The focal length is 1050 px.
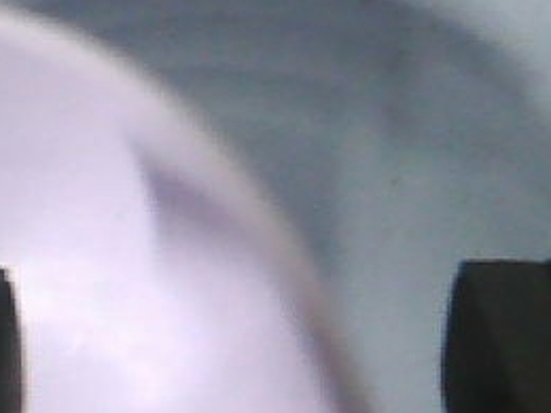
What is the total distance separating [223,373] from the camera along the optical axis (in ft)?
0.542

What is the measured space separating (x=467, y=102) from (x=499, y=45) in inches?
0.40

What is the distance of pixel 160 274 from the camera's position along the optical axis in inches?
6.57

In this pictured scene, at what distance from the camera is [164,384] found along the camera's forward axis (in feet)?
0.559

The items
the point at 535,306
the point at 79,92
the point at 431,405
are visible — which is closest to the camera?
the point at 535,306

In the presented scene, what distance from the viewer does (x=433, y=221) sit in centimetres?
16.5

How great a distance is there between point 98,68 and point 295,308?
0.041m

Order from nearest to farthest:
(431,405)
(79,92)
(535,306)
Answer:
(535,306)
(79,92)
(431,405)

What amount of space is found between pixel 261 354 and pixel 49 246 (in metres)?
0.039

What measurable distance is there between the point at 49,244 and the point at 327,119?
4.9 centimetres

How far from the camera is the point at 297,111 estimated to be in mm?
171

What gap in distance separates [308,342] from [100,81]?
0.045m

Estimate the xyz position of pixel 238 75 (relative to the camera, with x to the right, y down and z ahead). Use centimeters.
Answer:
(-0.6, -2.2, 17.4)

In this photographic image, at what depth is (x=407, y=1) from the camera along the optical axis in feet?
0.526

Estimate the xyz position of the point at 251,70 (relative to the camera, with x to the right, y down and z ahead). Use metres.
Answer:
(-0.004, -0.022, 0.173)

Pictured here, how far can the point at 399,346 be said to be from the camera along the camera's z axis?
16.6 centimetres

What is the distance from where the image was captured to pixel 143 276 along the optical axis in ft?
0.553

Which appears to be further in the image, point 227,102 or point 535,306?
point 227,102

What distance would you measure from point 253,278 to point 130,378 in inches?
1.48

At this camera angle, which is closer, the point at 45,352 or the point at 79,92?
the point at 79,92

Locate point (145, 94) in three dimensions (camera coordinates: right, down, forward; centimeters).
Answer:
(-1.7, -1.5, 13.6)

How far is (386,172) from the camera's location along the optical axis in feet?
0.549
